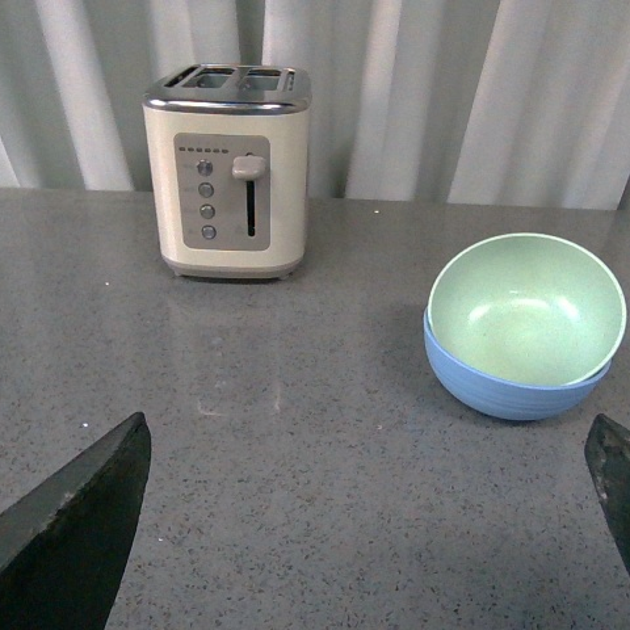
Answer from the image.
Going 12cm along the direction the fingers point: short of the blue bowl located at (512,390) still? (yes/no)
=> Yes
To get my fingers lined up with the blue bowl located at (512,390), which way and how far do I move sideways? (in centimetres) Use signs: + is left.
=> -12.0
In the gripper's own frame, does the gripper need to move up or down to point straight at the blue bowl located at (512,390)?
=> down
